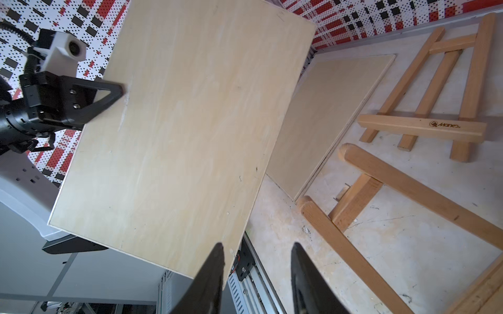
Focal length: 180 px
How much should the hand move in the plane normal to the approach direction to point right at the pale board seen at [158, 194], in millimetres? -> It's 146 mm to the left and 81 mm down in the gripper's frame.
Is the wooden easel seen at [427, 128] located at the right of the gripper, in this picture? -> Yes
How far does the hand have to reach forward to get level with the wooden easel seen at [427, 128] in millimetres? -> Roughly 236 mm ahead of the tips.
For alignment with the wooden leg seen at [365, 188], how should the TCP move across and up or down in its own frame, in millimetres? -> To line the gripper up with the wooden leg seen at [365, 188] in its own frame, it should move 116 mm to the right and 23 mm down.
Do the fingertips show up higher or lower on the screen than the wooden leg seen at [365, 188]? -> The fingertips are lower in the camera image.
